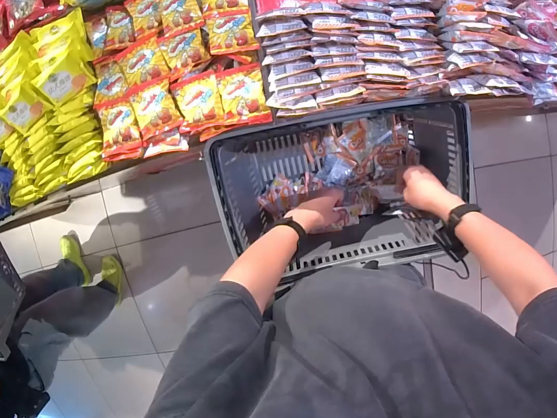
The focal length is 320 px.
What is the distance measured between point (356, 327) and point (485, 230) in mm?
240

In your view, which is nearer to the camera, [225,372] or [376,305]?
[225,372]

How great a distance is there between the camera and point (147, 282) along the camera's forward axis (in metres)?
1.464

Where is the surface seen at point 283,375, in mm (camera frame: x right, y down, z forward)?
(0, 149, 263)

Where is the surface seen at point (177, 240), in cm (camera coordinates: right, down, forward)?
(-48.5, 14.2, 146.6)

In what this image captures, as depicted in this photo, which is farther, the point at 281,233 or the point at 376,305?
the point at 281,233

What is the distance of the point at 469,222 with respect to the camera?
0.430m

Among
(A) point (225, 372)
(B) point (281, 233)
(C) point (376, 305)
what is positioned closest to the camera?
(A) point (225, 372)

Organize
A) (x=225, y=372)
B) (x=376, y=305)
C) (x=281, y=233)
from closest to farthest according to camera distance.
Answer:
(x=225, y=372) < (x=376, y=305) < (x=281, y=233)

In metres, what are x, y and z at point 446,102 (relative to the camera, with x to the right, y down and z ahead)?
(0.294, -0.199, 0.498)

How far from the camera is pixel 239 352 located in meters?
0.299

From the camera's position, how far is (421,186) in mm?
541

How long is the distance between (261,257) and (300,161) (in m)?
0.384

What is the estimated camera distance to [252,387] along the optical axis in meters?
0.271

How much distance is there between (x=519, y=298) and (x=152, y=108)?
1.996 ft

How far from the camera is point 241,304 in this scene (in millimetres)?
372

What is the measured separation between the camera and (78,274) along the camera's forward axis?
134.1cm

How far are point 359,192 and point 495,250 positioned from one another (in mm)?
420

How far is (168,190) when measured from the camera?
1.368 m

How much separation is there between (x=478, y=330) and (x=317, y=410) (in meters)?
0.199

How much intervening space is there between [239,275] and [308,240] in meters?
0.362

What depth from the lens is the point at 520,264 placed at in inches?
12.54
